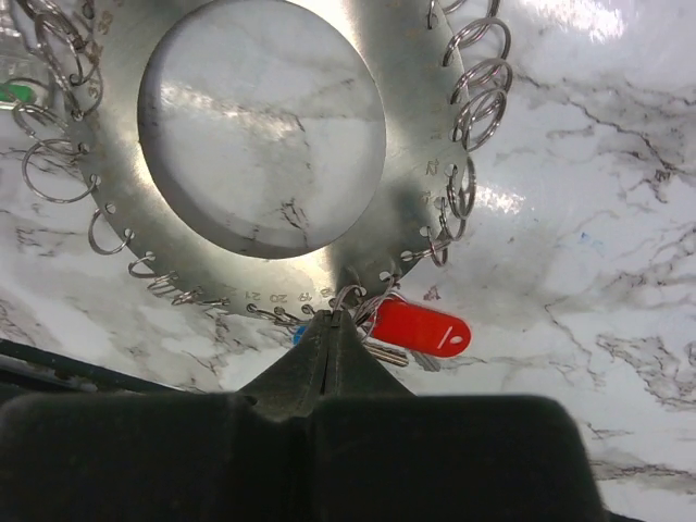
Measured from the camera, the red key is 7.6 in away.
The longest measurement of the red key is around 1.8 in.
